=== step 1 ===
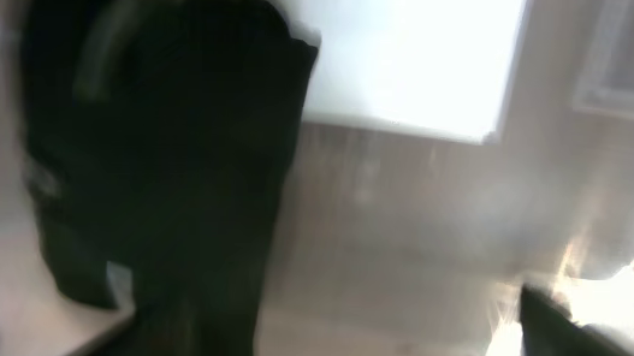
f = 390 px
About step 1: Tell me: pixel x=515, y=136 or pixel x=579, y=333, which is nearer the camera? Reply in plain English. Should be pixel x=579, y=333.
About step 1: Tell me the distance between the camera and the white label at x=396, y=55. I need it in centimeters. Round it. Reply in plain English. The camera is 18 cm from the white label at x=396, y=55.
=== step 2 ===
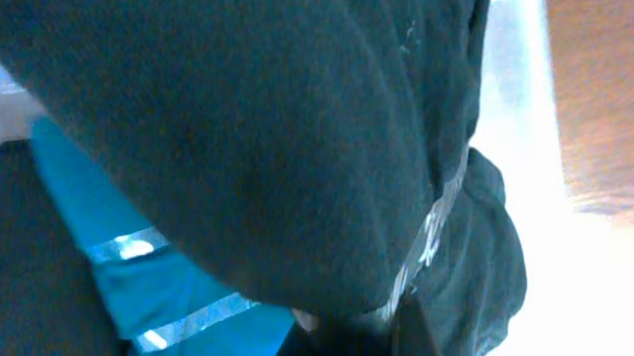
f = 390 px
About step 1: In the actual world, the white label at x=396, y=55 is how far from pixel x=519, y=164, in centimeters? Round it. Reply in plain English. roughly 8 cm
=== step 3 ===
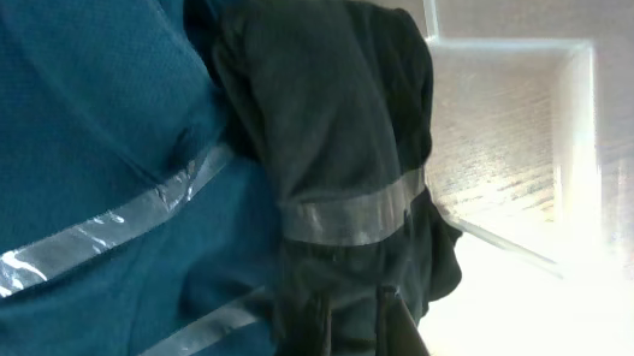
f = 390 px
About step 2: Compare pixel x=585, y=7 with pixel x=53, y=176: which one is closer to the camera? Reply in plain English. Pixel x=53, y=176 is the nearer one.
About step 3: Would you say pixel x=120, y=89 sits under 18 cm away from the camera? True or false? true
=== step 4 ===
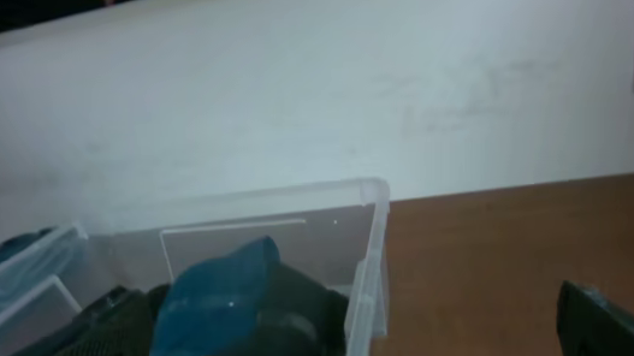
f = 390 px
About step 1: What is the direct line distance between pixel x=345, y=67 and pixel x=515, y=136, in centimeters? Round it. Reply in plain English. Just about 9 cm.
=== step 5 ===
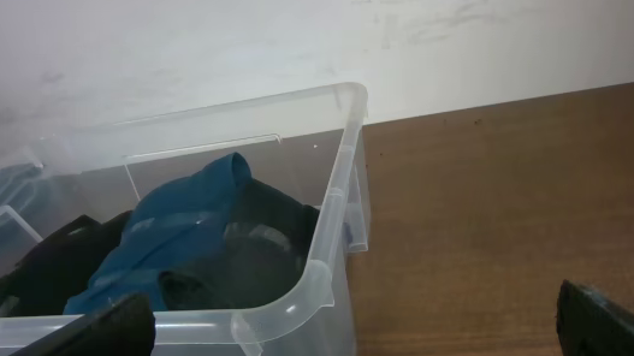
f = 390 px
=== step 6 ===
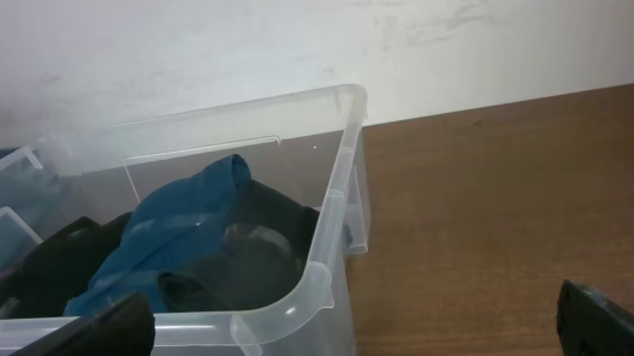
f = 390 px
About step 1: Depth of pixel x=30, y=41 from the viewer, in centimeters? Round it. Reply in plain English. About 18 cm from the camera.
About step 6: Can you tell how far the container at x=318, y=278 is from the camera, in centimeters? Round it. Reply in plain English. Looks like 17 cm.
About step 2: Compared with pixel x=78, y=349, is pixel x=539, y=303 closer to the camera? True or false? false
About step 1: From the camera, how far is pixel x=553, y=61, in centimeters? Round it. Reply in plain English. Estimated at 17 cm.
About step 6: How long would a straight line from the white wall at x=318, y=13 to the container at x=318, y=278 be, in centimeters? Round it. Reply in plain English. It comes to 48 cm.
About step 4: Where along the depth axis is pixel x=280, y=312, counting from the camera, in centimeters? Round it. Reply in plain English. Close to 33 cm.
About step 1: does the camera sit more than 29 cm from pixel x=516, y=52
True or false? false
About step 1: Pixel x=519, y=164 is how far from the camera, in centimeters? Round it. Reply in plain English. Maybe 19 cm.
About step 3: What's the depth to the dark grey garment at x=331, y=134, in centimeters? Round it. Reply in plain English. Estimated at 13 cm.
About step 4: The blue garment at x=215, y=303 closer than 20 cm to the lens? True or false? false
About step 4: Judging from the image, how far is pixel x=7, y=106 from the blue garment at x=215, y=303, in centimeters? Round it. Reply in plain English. My estimate is 62 cm.
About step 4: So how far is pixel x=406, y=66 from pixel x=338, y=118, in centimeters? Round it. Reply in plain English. About 13 cm, straight-line.
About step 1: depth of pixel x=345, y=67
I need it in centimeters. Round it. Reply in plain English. Pixel x=345, y=67 sits about 19 cm away.
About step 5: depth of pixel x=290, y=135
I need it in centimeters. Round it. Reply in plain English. About 41 cm.
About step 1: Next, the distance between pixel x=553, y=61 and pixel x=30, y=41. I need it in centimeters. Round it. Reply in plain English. About 24 cm, straight-line.
